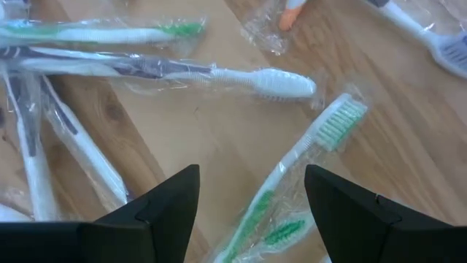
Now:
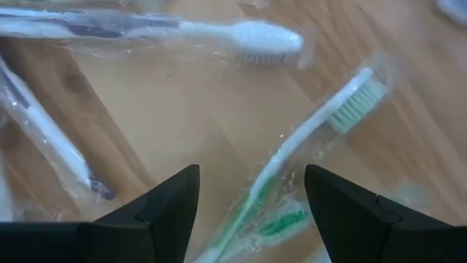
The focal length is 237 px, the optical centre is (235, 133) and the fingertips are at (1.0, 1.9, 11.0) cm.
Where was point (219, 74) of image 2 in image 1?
[240, 110]
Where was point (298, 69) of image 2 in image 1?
[312, 110]
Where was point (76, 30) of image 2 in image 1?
[122, 71]
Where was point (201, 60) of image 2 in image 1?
[226, 98]
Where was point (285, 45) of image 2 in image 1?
[301, 90]
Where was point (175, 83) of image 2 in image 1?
[201, 116]
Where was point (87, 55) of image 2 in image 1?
[126, 90]
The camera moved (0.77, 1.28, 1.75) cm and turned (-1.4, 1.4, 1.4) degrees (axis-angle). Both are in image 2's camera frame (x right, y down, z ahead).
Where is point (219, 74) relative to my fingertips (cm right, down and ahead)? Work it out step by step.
Same point in image 1: (240, 110)
Lens distortion: small
Corrected for the turn = (240, 110) rotated by (1.4, -1.4, -1.4) degrees = (234, 104)
Disparity in y = 104 - 74 = 30 px
Pixels from centre = 104 - 133 = -29 px
Depth = (focal length * move down - pixels from centre * move ahead) / disparity = (237 * 1.28 - (-29) * 1.75) / 30 = (303.36 - (-50.75)) / 30 = 354.11 / 30 = 11.8 cm
Right of the camera = (x - centre x) * depth / focal length = (219 - 235) * 11.8 / 237 = -0.8 cm
Down from the camera = (y - centre y) * depth / focal length = (74 - 133) * 11.8 / 237 = -2.9 cm
Offset = (right, down, depth) - fingertips = (-0.8, -2.9, 11.8) - (1.0, 1.9, 11.0) = (-1.8, -4.8, 0.8) cm
Between the fingers? no
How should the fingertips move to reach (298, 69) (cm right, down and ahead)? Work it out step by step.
Same point in image 1: (312, 110)
Lens distortion: small
Corrected for the turn = (312, 110) rotated by (1.4, -1.4, -1.4) degrees = (305, 103)
Disparity in y = 103 - 69 = 34 px
Pixels from centre = 103 - 133 = -30 px
Depth = (focal length * move down - pixels from centre * move ahead) / disparity = (237 * 1.28 - (-30) * 1.75) / 34 = (303.36 - (-52.5)) / 34 = 355.86 / 34 = 10.5 cm
Right of the camera = (x - centre x) * depth / focal length = (298 - 235) * 10.5 / 237 = 2.8 cm
Down from the camera = (y - centre y) * depth / focal length = (69 - 133) * 10.5 / 237 = -2.8 cm
Offset = (right, down, depth) - fingertips = (2.8, -2.8, 10.5) - (1.0, 1.9, 11.0) = (1.8, -4.7, -0.5) cm
Between the fingers? no
